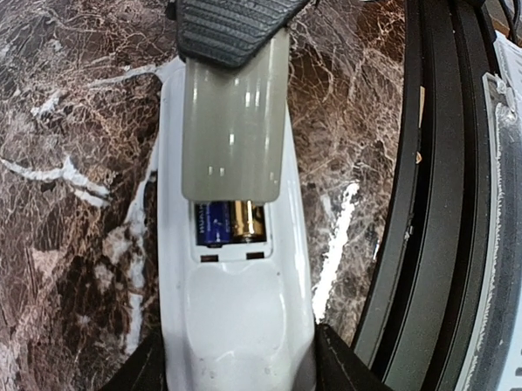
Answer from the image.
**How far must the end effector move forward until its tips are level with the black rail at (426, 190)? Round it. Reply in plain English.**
Along the tool axis, the black rail at (426, 190) sits beyond the tool tip by 4 centimeters.

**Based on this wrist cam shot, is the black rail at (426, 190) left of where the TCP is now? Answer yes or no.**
no

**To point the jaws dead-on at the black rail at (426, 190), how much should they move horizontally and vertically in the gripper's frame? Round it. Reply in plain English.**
The alignment correction needed for the black rail at (426, 190) in the gripper's frame is 8 centimeters right and 4 centimeters up.

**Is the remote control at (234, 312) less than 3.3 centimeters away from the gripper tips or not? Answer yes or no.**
yes

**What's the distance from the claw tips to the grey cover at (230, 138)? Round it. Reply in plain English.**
The distance from the fingertips to the grey cover at (230, 138) is 7 centimeters.

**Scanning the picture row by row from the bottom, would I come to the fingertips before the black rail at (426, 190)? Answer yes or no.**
Yes.

